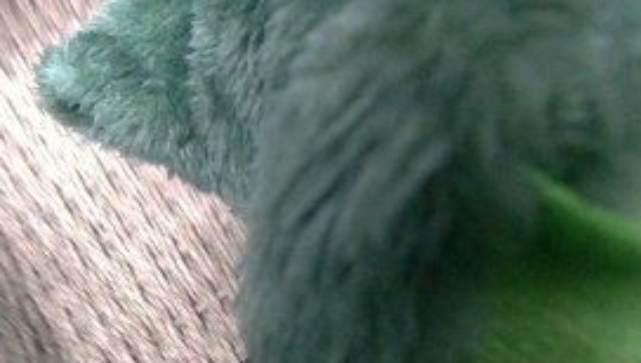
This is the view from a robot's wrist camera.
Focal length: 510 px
Guess how far pixel (41, 159) is from the lens. Answer in a sentence.
Answer: The camera is separated from pixel (41, 159) by 9.9 inches.
pixel (199, 210) or pixel (451, 319) nearer to camera
Answer in a sentence.
Answer: Between pixel (199, 210) and pixel (451, 319), the one that comes first in depth is pixel (451, 319).
How far away does pixel (149, 305) sit from the point where this was shot? Answer in a sentence.
Answer: The scene depth at pixel (149, 305) is 8.8 inches.
Are the camera and pixel (144, 338) more than 5 inches apart?
Answer: Yes
